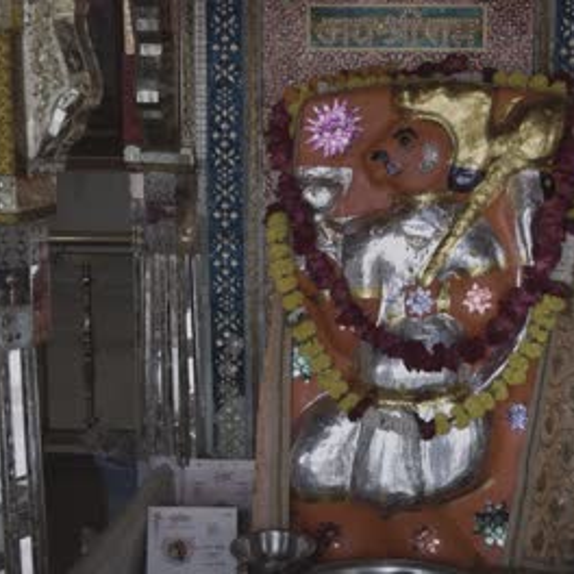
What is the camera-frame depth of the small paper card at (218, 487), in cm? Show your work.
Edge pixels: (180, 485), (253, 485)
Actual size parallel to the image plane ≈ 21.8 cm
Size in the image = 253 - 180 = 73 px
Focal length ≈ 1320 px
Depth = focal length * actual size / size in the image = 1320 * 21.8 / 73 = 394.2 cm
